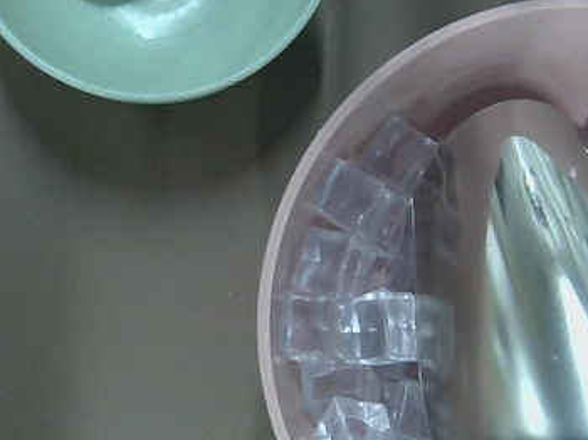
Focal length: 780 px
Depth-wise, pixel (133, 429) exceeds pixel (582, 303) by 0.068 metres.
The distance from the camera to pixel (346, 222) is 0.279 metres.
Between pixel (548, 214) and pixel (61, 437), the lens is nearest to pixel (548, 214).
